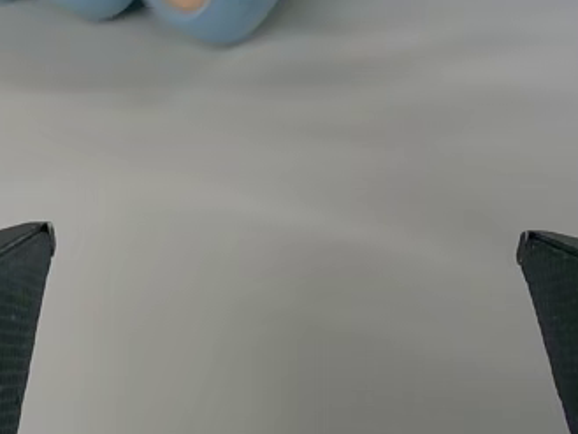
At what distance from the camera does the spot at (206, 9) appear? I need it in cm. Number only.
19.9
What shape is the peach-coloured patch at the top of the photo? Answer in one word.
Round
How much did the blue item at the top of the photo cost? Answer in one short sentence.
I can't tell its price from the photo.
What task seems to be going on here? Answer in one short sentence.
An open gripper seems to be moving over a pale surface, perhaps to pick something up.
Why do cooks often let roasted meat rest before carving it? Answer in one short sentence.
Resting helps the meat keep more of its juices when it is cut.
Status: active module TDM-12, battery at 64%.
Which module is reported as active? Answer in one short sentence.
The active module is TDM-12.
